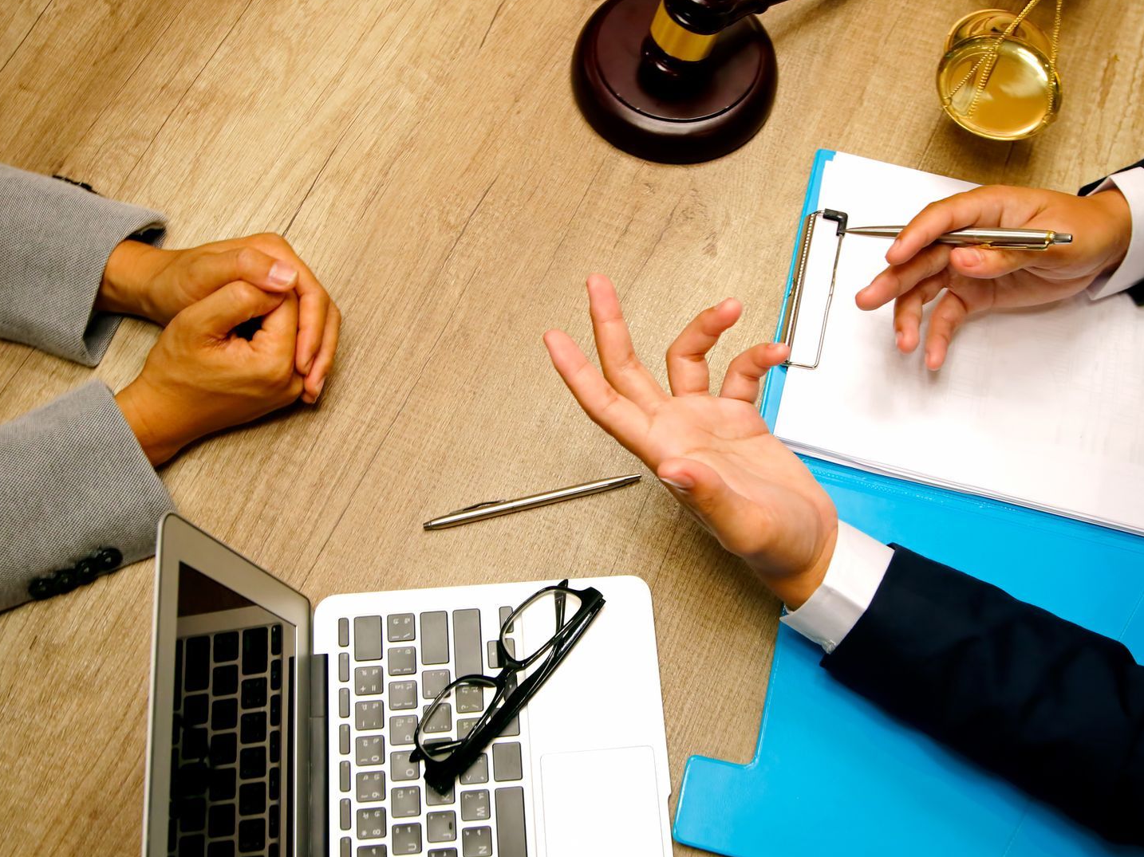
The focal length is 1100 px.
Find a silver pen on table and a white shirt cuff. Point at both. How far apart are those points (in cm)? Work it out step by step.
Silver pen on table: pixel (526, 501), depth: about 63.0 cm
White shirt cuff: pixel (842, 588), depth: about 58.5 cm
Difference in the image plane: about 17.6 cm
Depth difference = 63.0 - 58.5 = 4.5 cm
Straight-line distance = sqrt(difference in the image plane^2 + depth difference^2) = sqrt(17.6^2 + 4.5^2) = 18.2 cm
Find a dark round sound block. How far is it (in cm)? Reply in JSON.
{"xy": [666, 102], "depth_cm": 66.3}
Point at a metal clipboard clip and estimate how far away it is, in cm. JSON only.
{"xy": [813, 286], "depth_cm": 66.1}
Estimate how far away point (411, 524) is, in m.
0.633
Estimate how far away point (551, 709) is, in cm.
59.4
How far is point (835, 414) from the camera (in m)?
0.643
